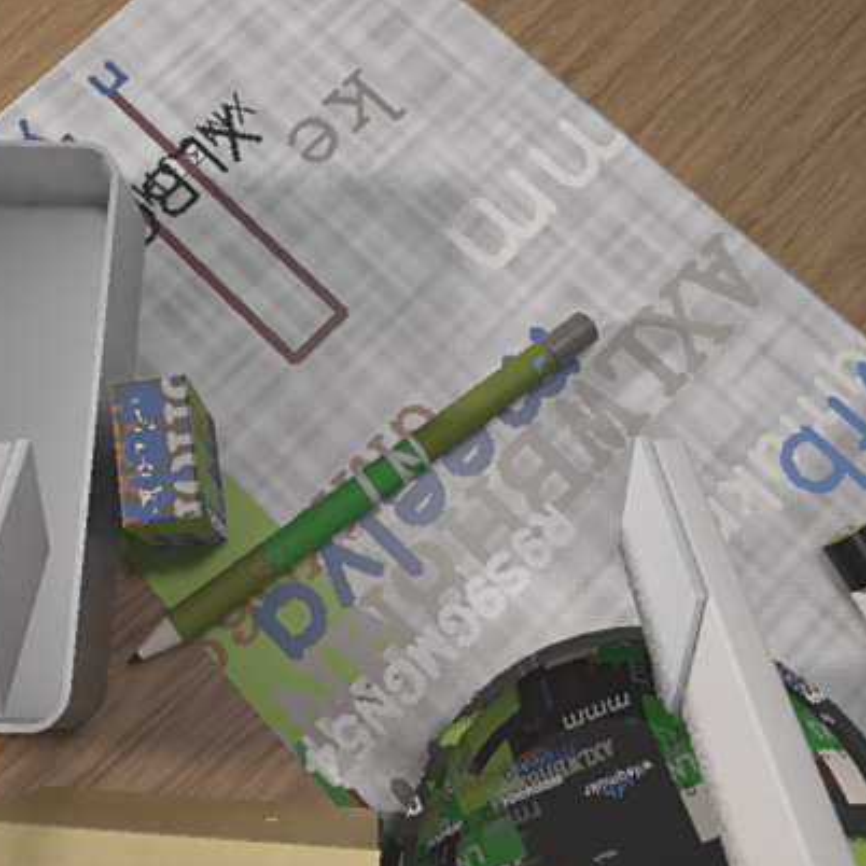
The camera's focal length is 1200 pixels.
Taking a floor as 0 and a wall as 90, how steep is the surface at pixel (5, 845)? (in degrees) 0
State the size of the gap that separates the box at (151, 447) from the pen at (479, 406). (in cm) 0.6
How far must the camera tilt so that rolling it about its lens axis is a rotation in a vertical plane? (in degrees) 78
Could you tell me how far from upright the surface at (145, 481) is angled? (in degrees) 90
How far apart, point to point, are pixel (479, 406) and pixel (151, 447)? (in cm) 8.9
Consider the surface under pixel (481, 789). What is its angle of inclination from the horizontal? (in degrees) 45
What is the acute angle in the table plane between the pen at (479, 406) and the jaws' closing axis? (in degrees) 36
